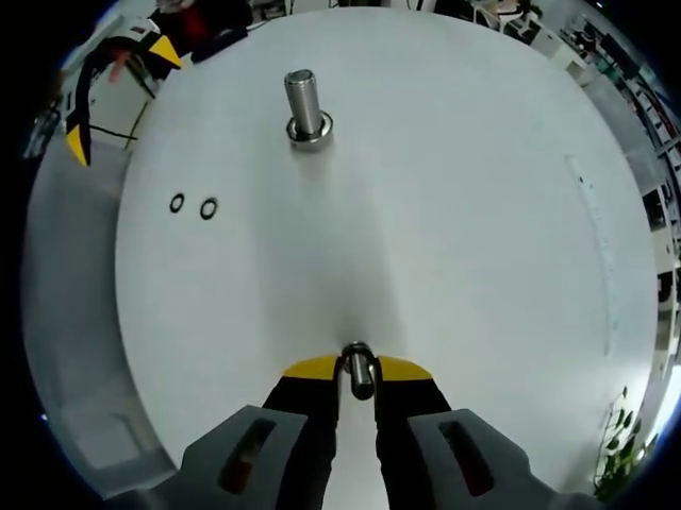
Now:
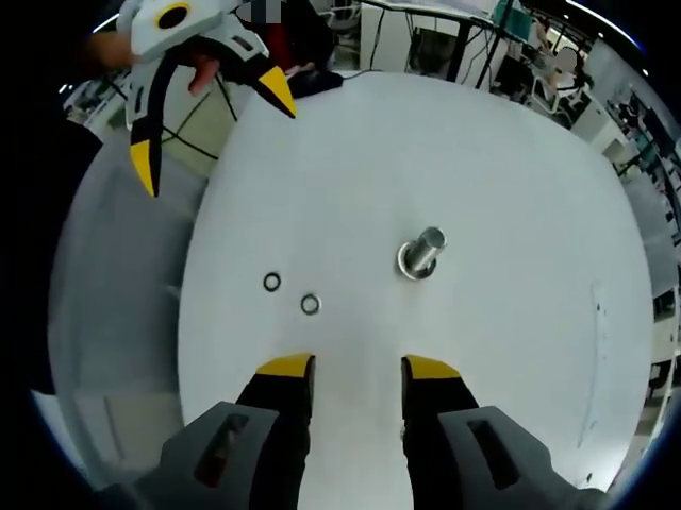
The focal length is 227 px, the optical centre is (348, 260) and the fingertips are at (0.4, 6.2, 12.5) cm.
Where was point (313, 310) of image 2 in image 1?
[211, 213]
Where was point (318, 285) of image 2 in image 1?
[218, 190]
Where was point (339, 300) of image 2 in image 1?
[238, 197]
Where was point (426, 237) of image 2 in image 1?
[288, 78]
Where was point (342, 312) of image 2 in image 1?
[239, 208]
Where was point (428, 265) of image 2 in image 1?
[319, 127]
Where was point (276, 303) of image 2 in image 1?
[181, 221]
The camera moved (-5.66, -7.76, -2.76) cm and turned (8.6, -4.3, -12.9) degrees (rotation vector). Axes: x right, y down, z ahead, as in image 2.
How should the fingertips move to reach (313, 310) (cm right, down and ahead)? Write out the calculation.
Same point in image 1: (211, 213)
Lens distortion: too large to triangulate
Estimated depth ≈ 19.5 cm
Right of the camera = (x − centre x) × depth / focal length = (313 − 348) × 19.5 / 227 = -3.0 cm
Down from the camera = (y − centre y) × depth / focal length = (310 − 260) × 19.5 / 227 = 4.3 cm
Offset = (right, down, depth) − fingertips = (-3.0, 4.3, 19.5) − (0.4, 6.2, 12.5) = (-3.4, -1.9, 7.0) cm
Is that point where the fingertips would close? no
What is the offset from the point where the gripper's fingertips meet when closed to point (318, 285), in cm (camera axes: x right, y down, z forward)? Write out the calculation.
Same point in image 1: (218, 190)
Lens distortion: too large to triangulate
Estimated depth ≈ 20.2 cm
Right of the camera = (x − centre x) × depth / focal length = (318 − 348) × 20.2 / 227 = -2.7 cm
Down from the camera = (y − centre y) × depth / focal length = (285 − 260) × 20.2 / 227 = 2.2 cm
Offset = (right, down, depth) − fingertips = (-2.7, 2.2, 20.2) − (0.4, 6.2, 12.5) = (-3.1, -4.0, 7.7) cm
Is that point where the fingertips would close? no
